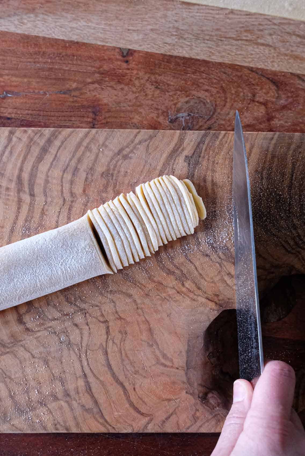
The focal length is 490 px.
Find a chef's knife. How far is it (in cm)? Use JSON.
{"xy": [245, 265], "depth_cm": 36.1}
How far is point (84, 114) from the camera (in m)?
0.419
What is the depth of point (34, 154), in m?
0.403
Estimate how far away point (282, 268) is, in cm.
39.2
